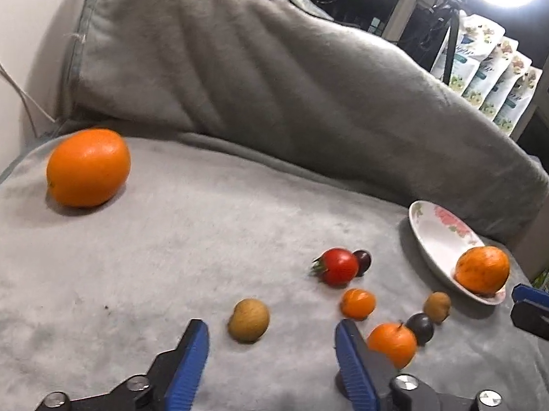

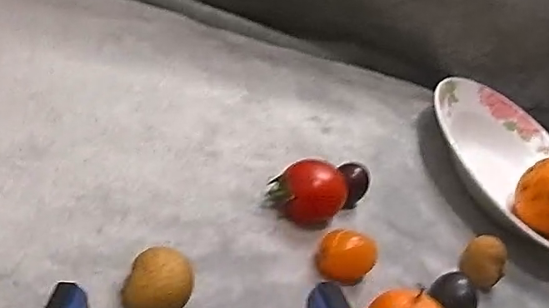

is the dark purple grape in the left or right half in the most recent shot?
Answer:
right
